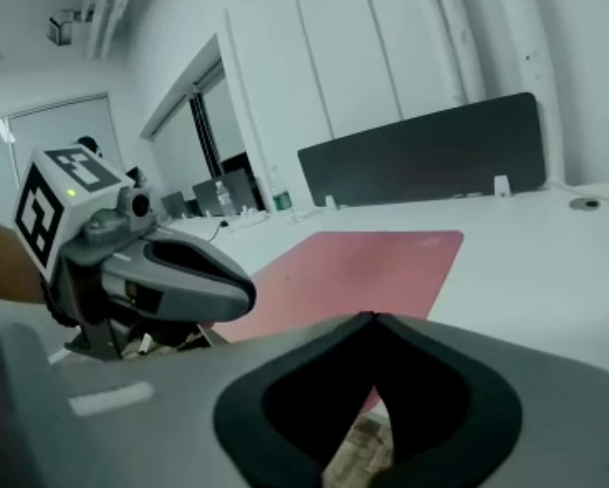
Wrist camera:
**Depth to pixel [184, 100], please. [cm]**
185.6 centimeters or so.

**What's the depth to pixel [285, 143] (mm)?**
Somewhere near 1106 millimeters.

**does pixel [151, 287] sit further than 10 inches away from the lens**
No

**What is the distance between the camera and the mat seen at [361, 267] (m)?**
The depth is 0.492 meters.

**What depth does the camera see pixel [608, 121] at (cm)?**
I'd say 27.5 centimeters.

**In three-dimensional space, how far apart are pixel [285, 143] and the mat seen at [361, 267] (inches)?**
Somewhere around 32.3 inches.

